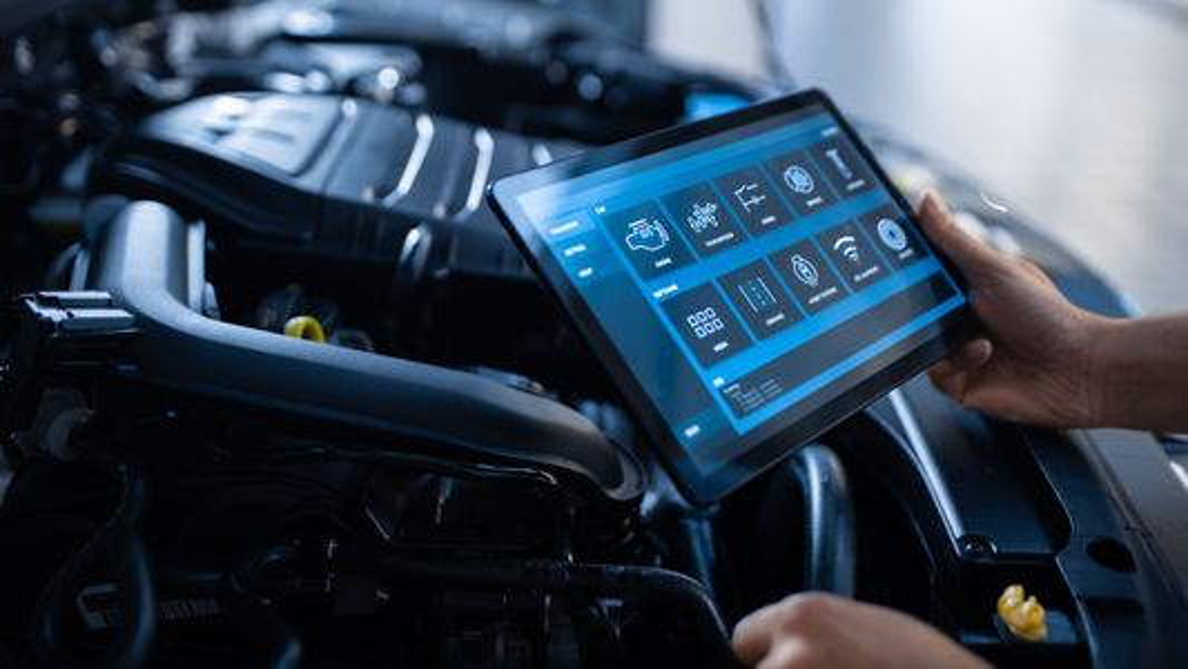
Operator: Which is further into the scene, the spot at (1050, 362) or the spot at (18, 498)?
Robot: spot at (1050, 362)
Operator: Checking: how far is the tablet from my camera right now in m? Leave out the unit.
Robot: 0.913
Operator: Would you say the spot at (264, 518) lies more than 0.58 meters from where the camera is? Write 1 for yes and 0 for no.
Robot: 1
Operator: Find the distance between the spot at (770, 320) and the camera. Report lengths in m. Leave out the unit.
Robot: 0.911
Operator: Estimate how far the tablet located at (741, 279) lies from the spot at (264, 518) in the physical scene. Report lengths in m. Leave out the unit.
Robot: 0.271
